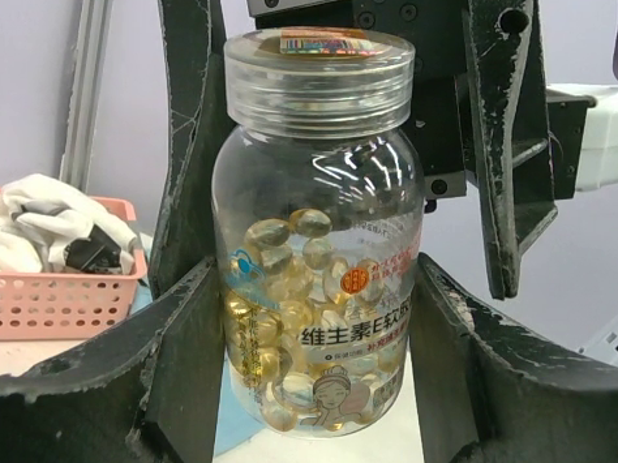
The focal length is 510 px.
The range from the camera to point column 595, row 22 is twenty-three inches.
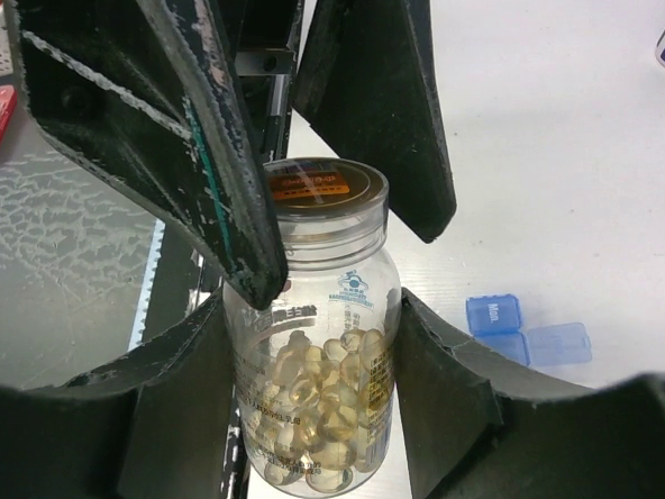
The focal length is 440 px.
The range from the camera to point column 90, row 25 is four inches.
